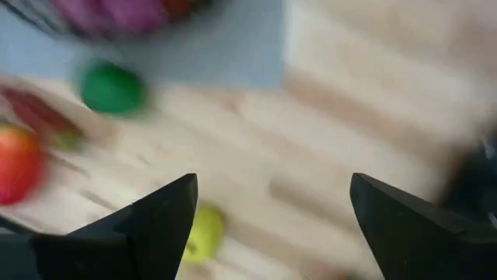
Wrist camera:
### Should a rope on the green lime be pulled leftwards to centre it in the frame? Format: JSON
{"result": "no"}

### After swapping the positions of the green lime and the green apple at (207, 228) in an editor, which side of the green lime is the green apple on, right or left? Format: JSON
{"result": "left"}

